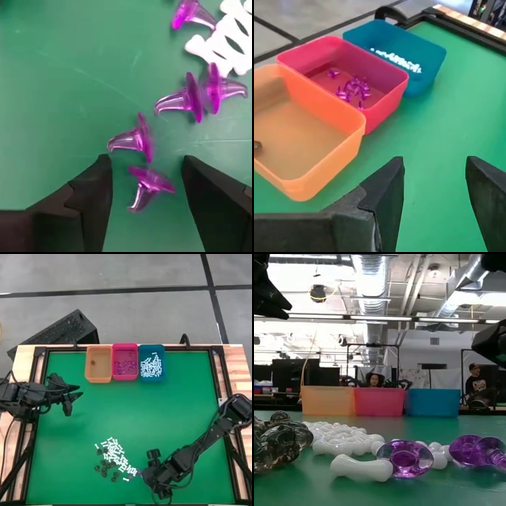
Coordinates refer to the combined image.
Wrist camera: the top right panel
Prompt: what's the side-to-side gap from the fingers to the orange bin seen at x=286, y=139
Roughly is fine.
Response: 21 cm left.

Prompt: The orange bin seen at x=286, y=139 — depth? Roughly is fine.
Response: About 34 cm.

